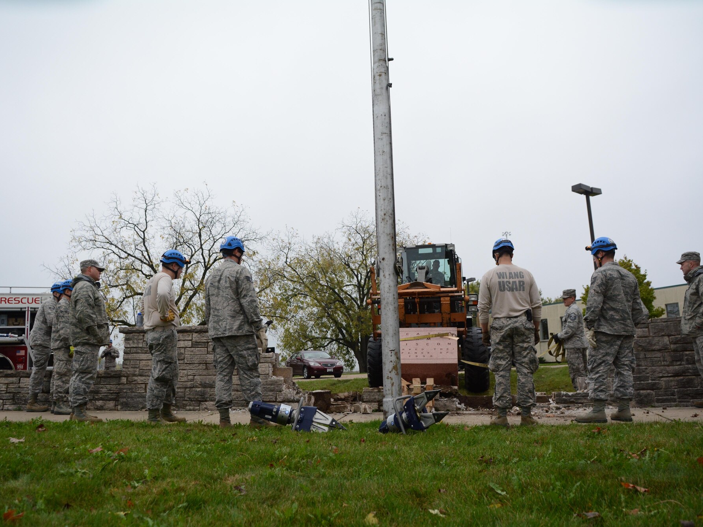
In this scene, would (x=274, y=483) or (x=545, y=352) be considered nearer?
(x=274, y=483)

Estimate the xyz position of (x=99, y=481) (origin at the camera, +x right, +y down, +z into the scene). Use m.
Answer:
(-1.56, 1.35, 3.46)

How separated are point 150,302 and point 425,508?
511cm

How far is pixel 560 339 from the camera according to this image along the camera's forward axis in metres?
11.2

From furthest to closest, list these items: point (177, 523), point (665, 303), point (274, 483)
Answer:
point (665, 303) → point (274, 483) → point (177, 523)

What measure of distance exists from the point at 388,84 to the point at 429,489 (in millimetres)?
5001

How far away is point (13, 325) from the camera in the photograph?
52.3 ft

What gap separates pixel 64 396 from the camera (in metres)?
9.17

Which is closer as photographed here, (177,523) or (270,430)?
(177,523)

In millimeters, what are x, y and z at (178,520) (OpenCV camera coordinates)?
(-850, 1265, 2764)

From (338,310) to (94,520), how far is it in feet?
104

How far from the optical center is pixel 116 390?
944 centimetres

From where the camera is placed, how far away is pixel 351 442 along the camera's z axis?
5.18 meters

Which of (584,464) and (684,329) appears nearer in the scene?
(584,464)

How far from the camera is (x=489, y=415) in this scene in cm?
849

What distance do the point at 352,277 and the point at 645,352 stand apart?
2706cm

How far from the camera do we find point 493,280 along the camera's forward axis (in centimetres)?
682

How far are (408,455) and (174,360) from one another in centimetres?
392

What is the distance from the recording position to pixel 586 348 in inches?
416

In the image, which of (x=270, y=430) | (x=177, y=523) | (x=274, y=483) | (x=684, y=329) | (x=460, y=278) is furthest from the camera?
(x=460, y=278)

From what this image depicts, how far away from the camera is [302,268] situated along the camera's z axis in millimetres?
35525

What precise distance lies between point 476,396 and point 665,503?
7369 mm

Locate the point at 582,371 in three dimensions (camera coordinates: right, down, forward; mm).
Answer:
(4319, 2032, 10627)
